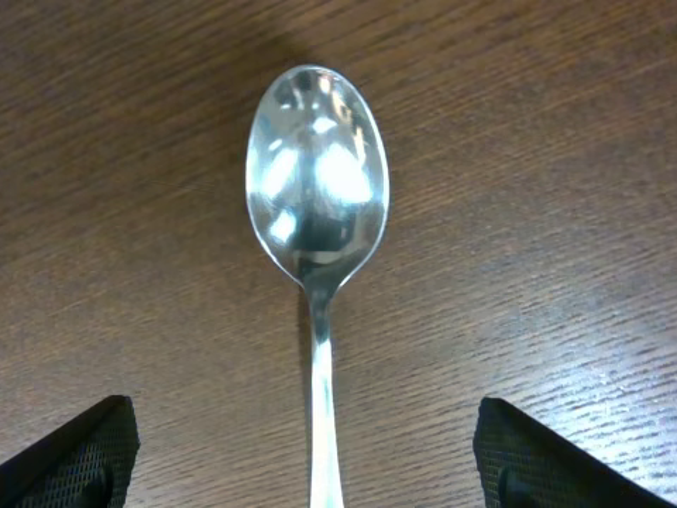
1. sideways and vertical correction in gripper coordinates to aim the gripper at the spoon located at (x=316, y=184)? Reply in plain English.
The sideways and vertical offset from the gripper's axis to the spoon located at (x=316, y=184) is 4 millimeters right and 36 millimeters up.
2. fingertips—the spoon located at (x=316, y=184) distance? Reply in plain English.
From the fingertips, the distance to the spoon located at (x=316, y=184) comes to 62 millimeters.
